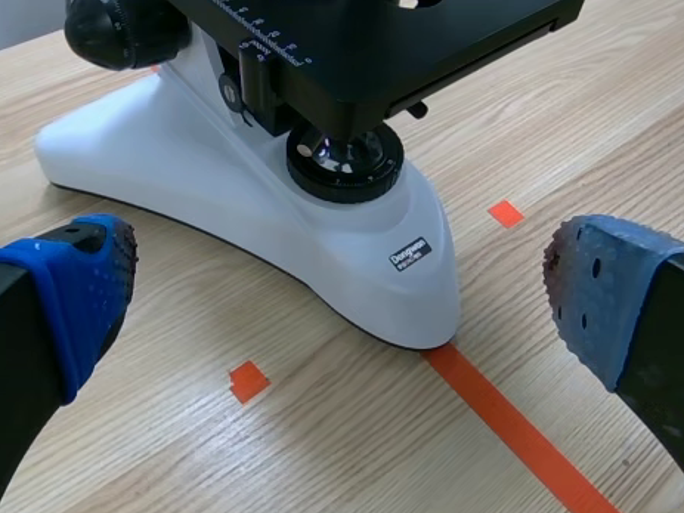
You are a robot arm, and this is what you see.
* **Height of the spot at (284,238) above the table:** 4.5cm
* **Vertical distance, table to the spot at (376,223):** 6.5cm
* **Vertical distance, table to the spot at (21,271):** 23.1cm
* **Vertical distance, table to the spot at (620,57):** 0.0cm
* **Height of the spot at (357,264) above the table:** 5.8cm
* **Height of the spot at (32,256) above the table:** 23.1cm
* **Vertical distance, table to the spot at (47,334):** 22.0cm
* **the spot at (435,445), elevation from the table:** 0.0cm
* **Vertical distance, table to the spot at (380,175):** 8.3cm
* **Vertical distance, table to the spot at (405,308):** 4.1cm
